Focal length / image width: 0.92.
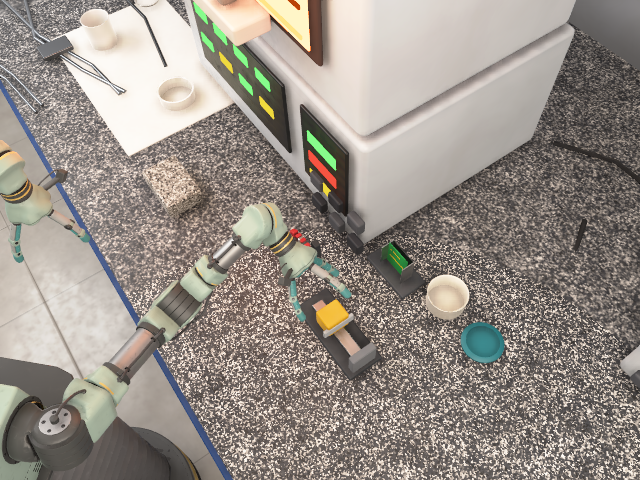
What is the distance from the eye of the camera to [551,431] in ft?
4.833

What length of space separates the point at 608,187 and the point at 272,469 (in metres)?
1.318

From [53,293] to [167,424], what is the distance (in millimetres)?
843

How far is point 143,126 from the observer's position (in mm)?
2046

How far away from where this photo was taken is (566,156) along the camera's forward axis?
192.6 centimetres

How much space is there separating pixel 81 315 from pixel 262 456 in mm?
1488

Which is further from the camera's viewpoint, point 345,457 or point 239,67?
point 239,67

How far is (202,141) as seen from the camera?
2.009 meters

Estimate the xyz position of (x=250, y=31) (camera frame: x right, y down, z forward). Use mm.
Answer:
(-159, -476, 1350)

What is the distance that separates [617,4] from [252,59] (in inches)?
89.26

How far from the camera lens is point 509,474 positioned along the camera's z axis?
4.671ft

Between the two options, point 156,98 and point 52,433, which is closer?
point 52,433

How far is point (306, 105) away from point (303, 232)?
42.1cm

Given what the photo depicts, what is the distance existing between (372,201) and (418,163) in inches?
6.33

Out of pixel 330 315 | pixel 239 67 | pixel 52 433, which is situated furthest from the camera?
pixel 239 67

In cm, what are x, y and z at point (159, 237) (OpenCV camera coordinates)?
(-49.2, -0.8, 181.1)

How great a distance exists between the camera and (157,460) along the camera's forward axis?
1887 mm

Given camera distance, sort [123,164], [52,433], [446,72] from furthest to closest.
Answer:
[123,164], [446,72], [52,433]

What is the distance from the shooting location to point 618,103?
2039 mm

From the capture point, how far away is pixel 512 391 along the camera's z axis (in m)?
1.529

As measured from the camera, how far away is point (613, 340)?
1.592 metres

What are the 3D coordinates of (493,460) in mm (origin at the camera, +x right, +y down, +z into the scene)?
(423, 538, 1442)

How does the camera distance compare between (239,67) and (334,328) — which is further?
(239,67)
